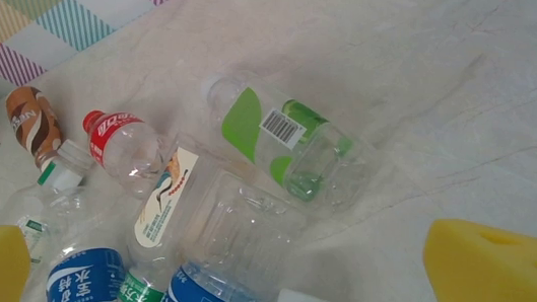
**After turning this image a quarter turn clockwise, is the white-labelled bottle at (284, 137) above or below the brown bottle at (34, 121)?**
Below

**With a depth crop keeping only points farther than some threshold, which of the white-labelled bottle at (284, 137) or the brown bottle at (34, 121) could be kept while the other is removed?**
The brown bottle

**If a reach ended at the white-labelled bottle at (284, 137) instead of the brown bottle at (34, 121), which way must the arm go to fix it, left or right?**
Left

